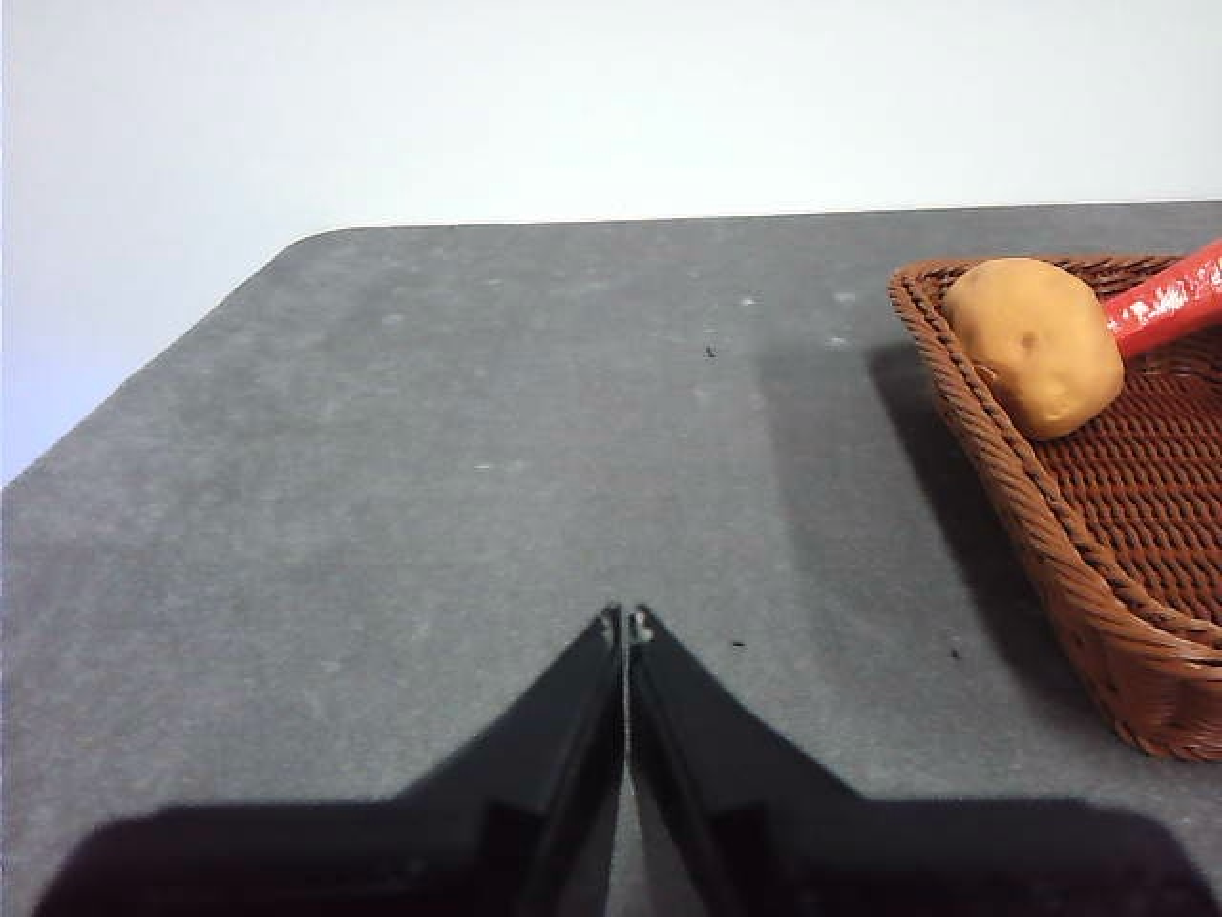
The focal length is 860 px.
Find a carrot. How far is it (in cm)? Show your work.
Pixel: (1169, 298)
Opposite edges: (1159, 272), (1186, 331)
Apparent size = √((1186 − 1159)² + (331 − 272)²) = 65 px
Physical size ≈ 3.0 cm
Depth = focal length × physical size / apparent size = 860 × 3.0 / 65 = 39.7 cm
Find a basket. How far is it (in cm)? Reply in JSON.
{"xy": [1070, 535], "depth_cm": 24.6}
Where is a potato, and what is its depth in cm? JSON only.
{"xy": [1033, 346], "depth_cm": 35.9}
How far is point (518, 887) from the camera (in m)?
0.065
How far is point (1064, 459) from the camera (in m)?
0.370
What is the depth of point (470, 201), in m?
0.731
